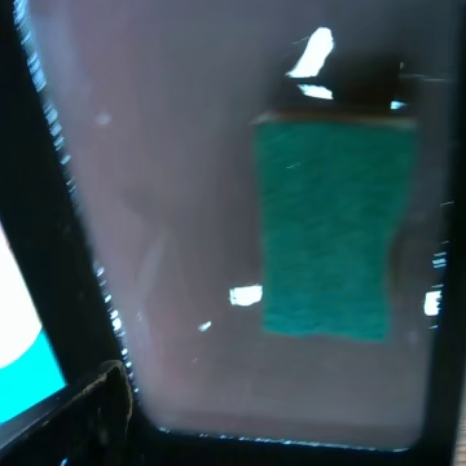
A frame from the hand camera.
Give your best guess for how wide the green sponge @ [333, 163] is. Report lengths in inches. 2.4
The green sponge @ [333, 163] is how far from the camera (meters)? 0.178
